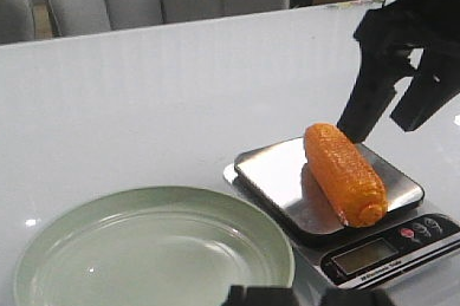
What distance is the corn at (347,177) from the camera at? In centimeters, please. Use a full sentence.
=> The corn at (347,177) has a depth from the camera of 46.3 centimeters.
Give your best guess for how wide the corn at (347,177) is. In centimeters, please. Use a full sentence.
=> The width across the corn at (347,177) works out to 4.3 centimeters.
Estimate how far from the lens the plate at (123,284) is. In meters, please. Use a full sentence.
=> The distance between the lens and the plate at (123,284) is 0.436 meters.
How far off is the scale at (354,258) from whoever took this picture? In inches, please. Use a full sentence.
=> The scale at (354,258) appears at a camera distance of 18.2 inches.
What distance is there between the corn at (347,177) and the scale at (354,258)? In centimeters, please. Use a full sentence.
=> Going straight from the corn at (347,177) to the scale at (354,258) covers 6.4 centimeters.
